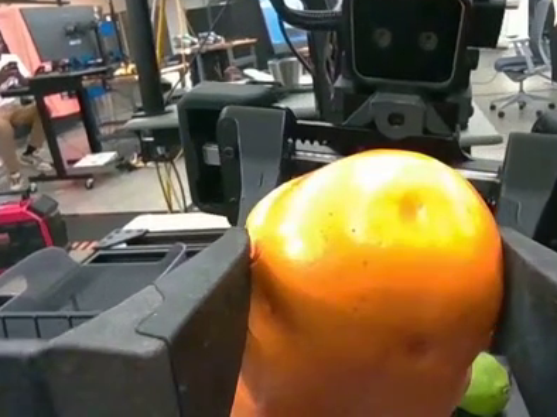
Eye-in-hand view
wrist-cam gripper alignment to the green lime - Right: 0.108 m; down: 0.224 m.
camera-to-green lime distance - 0.342 m.
